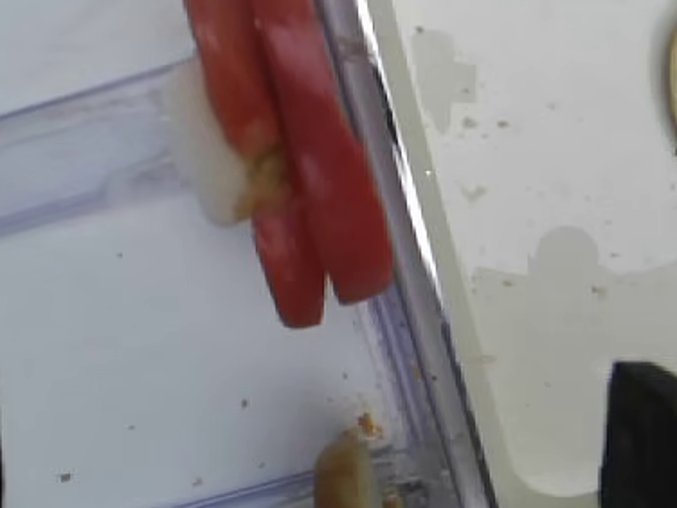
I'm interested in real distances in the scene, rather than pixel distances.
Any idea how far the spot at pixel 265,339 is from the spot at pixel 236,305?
0.6 in
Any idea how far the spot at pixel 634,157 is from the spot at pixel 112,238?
6.1 in
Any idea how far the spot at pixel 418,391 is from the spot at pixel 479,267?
1.8 in
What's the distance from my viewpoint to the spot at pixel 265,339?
10.9 in
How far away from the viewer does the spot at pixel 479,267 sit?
10.5 in
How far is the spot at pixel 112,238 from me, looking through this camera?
10.4 in
